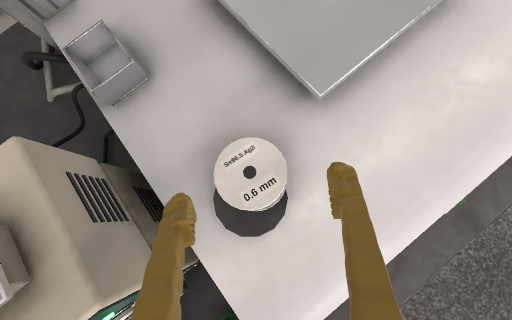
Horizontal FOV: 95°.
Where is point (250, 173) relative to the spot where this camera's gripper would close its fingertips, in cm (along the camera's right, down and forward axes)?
(-0.8, -1.2, 3.5)

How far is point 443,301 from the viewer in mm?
1134

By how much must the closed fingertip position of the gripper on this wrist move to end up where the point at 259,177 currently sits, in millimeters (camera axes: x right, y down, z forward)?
(0, -9, 33)

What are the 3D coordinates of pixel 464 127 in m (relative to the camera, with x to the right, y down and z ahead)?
(0.214, -0.033, 0.242)

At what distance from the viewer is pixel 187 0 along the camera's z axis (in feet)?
1.056

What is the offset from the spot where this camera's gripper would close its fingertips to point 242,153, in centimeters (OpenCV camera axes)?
(-1.5, -3.0, 4.0)

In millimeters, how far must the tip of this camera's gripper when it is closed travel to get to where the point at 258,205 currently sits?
32

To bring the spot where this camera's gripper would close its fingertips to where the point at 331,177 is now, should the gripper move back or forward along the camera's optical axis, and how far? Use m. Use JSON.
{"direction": "back", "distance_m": 0.025}

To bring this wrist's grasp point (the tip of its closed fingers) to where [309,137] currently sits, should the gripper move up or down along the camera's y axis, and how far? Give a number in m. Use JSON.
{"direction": "up", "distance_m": 0.049}

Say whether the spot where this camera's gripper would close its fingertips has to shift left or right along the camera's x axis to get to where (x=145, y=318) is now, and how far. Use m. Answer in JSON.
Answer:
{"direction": "left", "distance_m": 0.038}

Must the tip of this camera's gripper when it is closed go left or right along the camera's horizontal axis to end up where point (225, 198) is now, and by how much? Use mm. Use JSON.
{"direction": "left", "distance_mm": 29}

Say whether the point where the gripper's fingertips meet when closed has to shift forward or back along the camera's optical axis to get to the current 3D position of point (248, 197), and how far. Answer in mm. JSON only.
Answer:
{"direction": "forward", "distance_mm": 30}

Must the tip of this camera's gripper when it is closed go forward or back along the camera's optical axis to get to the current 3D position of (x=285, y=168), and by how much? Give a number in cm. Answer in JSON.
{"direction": "forward", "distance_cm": 3.2}

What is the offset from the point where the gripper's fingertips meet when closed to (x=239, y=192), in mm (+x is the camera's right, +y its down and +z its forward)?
(-17, 4, 32)

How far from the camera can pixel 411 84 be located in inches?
10.17

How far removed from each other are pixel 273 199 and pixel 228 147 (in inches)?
2.44

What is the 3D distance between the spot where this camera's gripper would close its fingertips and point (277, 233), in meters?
0.087

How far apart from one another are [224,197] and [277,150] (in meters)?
0.062

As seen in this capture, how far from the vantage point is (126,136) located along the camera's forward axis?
285mm

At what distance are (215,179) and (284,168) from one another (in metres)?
0.062
